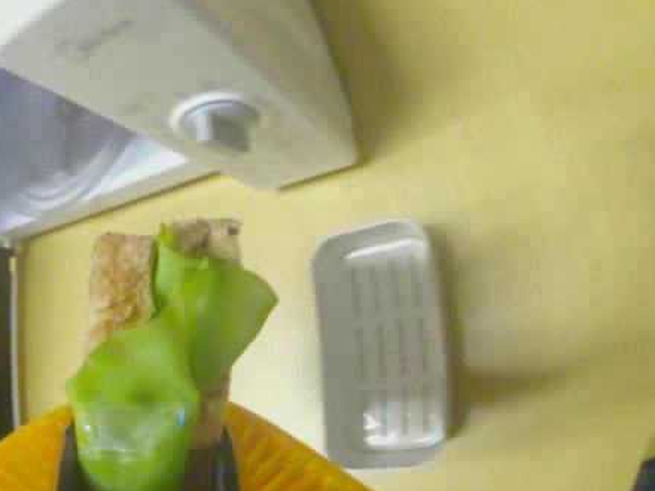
What is the depth value of the food at (x=149, y=380) (centimetres)? Just the number.
9.8
Next, the distance between the ribbed white tray at (x=381, y=341) and the microwave oven at (x=94, y=36). In centimetres, please. Just the number.
24.9
quick q: the microwave oven at (x=94, y=36) farther from cam than the ribbed white tray at (x=381, y=341)? Reply YES or NO.
NO.
